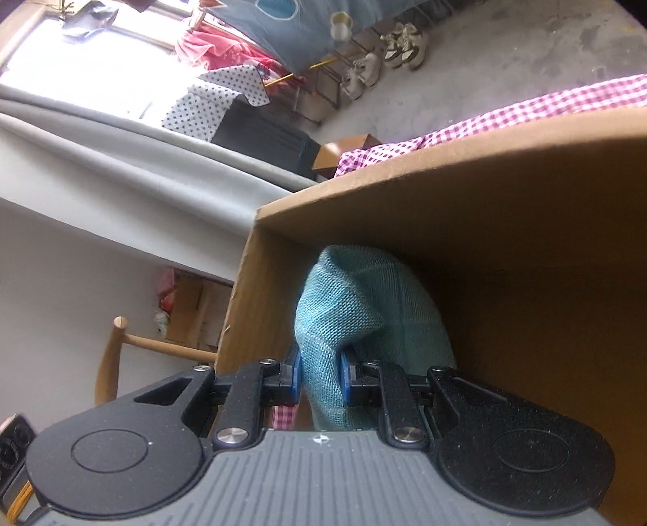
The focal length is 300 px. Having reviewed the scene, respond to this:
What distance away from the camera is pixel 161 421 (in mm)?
56

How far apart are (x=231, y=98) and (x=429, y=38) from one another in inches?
34.22

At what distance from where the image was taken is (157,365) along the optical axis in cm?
131.0

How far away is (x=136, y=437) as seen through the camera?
0.049 meters

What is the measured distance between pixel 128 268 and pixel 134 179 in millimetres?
602

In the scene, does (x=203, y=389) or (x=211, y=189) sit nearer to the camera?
(x=203, y=389)

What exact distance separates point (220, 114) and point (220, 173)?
325 millimetres

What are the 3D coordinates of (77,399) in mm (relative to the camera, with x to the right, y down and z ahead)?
(-1234, 618, 1056)

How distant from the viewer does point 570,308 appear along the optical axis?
0.381 ft

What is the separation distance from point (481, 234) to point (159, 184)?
3.111 ft

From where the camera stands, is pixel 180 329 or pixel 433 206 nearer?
pixel 433 206

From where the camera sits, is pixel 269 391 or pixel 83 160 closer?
pixel 269 391

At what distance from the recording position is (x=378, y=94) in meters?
1.127

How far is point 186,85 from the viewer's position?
37.79 inches

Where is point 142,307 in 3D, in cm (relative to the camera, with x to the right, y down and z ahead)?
(-85.5, 15.0, 125.4)

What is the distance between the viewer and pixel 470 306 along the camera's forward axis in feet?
0.552

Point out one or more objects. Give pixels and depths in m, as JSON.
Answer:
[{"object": "teal cloth", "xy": [364, 323], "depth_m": 0.113}, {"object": "box", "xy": [505, 182], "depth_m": 0.074}]

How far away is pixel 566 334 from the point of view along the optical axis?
115 millimetres
